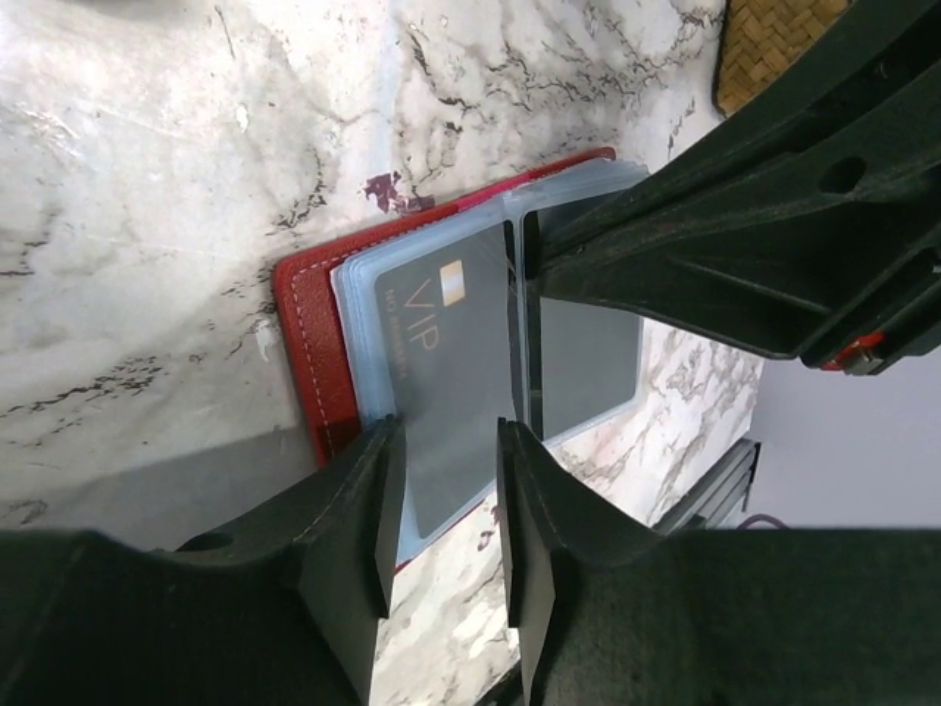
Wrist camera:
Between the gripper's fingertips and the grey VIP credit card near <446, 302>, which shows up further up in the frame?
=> the grey VIP credit card near <446, 302>
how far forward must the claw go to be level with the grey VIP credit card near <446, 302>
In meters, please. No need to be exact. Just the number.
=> 0.03
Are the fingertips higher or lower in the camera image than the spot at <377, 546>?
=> higher
